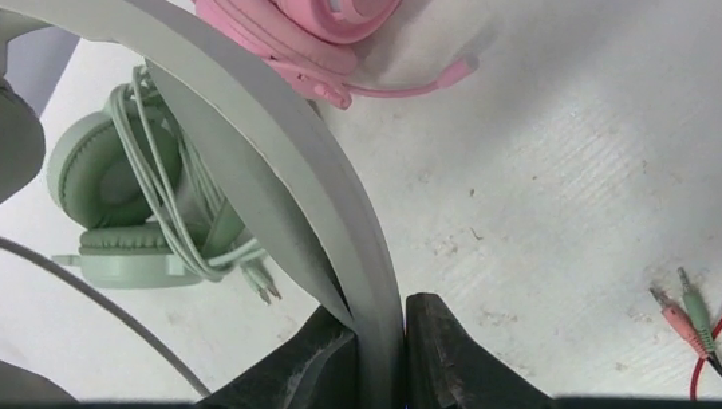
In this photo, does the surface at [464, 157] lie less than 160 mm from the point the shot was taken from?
No.
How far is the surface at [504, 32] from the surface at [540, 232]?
Approximately 125 mm.
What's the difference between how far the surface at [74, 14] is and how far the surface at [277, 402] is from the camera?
Approximately 29 mm.
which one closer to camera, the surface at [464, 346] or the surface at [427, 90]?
The surface at [464, 346].
